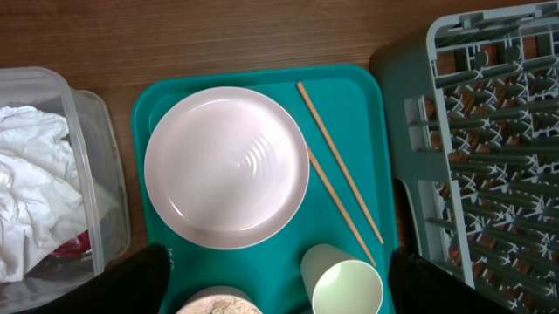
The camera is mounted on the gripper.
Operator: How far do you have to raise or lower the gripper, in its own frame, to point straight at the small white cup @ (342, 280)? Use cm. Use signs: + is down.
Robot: +18.0
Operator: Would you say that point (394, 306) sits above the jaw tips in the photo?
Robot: no
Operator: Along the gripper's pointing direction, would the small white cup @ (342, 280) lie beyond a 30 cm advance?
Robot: no
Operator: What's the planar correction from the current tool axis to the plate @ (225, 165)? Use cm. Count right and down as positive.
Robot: [-6.5, +8.6]
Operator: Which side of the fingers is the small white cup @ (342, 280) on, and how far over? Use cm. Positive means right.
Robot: +6.8
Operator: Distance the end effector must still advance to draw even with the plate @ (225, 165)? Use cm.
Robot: 23.2
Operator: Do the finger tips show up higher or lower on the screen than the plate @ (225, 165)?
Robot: lower
